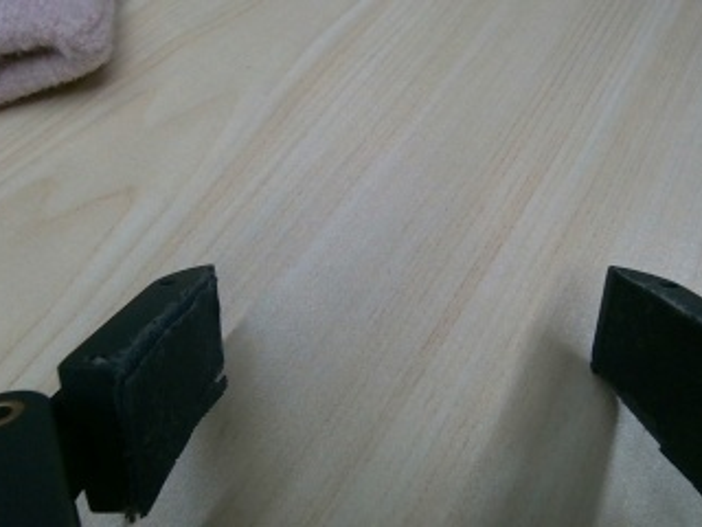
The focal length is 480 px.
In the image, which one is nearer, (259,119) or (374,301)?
(374,301)

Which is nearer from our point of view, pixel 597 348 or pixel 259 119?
pixel 597 348

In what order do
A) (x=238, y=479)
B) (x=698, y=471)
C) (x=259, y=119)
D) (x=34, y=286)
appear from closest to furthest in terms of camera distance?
(x=698, y=471) < (x=238, y=479) < (x=34, y=286) < (x=259, y=119)

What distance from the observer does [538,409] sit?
96mm

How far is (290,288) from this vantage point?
11.1 centimetres

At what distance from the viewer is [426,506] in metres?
0.09

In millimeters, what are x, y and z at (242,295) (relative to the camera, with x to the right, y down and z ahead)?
(-25, 7, 110)

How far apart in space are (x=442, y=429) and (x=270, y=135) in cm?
8.9

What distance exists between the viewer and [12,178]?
0.13 metres

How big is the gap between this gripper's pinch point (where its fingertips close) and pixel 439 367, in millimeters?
20

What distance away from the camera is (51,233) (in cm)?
11.9

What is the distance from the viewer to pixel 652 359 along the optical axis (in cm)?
7.5

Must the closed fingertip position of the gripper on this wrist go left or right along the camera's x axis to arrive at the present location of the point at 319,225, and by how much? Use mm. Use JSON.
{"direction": "left", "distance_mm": 22}

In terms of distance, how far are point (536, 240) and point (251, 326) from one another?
2.80 inches

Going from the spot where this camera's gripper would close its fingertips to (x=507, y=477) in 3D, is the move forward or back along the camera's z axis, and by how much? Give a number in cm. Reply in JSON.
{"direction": "back", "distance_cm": 2.2}

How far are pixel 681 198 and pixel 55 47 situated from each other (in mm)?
169

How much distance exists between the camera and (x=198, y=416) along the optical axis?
0.258ft

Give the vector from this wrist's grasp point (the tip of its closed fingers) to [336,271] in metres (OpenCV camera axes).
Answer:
(-0.017, -0.005, 0.000)

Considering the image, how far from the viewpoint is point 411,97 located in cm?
13.9

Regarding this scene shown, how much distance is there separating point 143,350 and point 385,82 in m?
0.11

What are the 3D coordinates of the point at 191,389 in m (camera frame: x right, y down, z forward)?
(-0.025, 0.020, 0.076)

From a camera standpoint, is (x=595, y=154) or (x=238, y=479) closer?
(x=238, y=479)

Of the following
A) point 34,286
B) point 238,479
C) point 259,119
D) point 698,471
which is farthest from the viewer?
point 259,119

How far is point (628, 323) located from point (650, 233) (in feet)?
0.16

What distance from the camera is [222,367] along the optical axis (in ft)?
0.33

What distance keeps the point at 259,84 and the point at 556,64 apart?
0.09 meters

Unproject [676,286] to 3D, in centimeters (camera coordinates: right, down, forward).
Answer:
(5.4, 0.4, 7.7)
